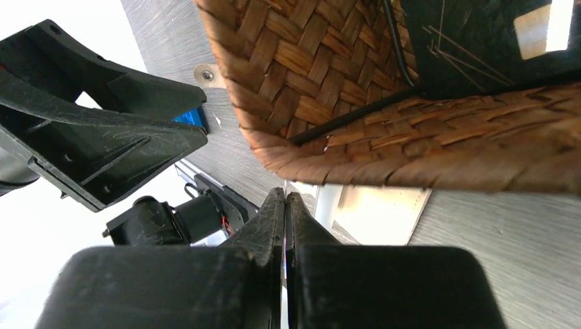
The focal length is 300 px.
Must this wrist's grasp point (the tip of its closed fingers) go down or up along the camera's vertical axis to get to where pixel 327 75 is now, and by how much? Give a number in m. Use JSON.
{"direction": "up", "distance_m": 0.046}

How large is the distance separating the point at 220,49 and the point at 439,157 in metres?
0.061

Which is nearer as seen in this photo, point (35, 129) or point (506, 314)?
point (506, 314)

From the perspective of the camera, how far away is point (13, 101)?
0.490 feet

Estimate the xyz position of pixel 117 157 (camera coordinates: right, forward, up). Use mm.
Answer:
(-112, 189, 5)

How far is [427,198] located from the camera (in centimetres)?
14.1

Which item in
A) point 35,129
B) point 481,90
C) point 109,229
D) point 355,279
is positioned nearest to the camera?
point 355,279

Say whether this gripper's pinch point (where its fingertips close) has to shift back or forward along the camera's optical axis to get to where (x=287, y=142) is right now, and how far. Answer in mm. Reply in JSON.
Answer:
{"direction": "back", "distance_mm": 65}

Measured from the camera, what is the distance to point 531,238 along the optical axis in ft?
0.360

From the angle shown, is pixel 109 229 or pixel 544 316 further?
pixel 109 229

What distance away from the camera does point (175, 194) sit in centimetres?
73.4

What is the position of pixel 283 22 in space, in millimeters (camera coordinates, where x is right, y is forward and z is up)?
(-3, 90, 44)

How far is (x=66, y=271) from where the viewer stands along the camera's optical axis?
3.3cm

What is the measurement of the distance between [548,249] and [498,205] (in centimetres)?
2.1

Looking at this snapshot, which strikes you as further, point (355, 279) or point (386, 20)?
point (386, 20)

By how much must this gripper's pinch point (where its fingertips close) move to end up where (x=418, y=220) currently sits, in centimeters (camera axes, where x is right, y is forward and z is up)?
(6.8, 0.2, -1.1)

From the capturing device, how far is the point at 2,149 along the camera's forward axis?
18.1 centimetres

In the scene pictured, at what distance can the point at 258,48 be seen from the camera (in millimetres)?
85

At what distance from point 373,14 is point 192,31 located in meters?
0.246

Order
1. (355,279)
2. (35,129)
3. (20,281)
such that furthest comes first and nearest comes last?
(20,281) → (35,129) → (355,279)

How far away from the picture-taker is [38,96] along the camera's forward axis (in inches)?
6.29

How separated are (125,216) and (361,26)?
0.403 m

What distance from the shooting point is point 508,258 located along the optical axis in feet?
0.393

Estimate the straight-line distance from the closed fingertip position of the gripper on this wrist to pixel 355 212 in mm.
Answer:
64

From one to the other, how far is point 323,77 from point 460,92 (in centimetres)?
5.0

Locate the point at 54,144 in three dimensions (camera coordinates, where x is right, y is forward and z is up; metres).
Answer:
(-0.142, 0.175, 0.012)

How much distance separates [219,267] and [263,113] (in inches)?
2.22
